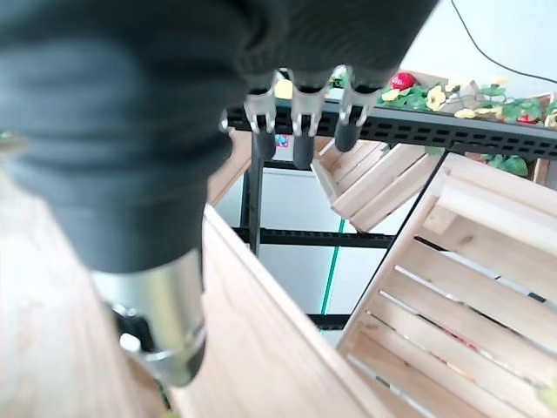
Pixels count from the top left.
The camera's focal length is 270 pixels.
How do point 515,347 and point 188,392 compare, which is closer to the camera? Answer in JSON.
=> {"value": "point 188,392"}
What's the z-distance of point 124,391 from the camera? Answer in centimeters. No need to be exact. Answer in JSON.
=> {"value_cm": 11}
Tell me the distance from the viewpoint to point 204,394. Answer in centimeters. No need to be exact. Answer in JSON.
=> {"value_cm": 12}
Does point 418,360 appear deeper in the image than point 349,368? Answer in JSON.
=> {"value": true}
